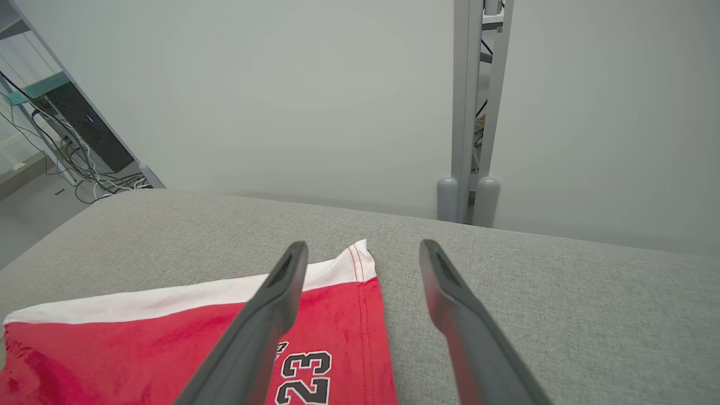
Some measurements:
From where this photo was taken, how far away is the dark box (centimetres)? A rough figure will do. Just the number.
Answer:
120
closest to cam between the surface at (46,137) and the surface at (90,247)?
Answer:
surface at (90,247)
